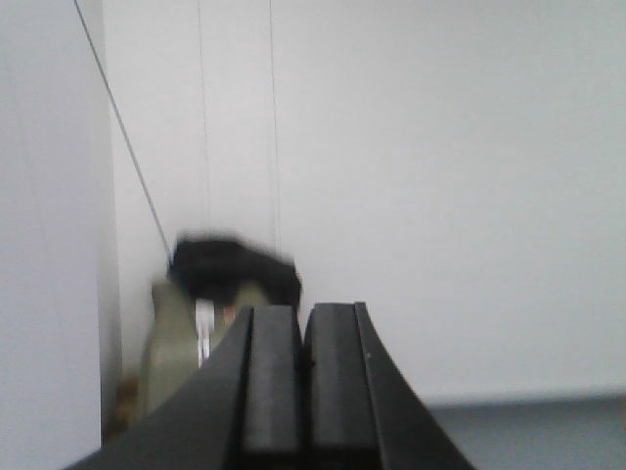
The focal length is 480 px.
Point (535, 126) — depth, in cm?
233.5 cm
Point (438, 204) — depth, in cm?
234.1 cm
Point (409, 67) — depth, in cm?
228.8 cm
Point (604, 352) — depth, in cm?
239.8 cm
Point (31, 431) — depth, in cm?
102.6 cm
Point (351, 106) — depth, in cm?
229.4 cm
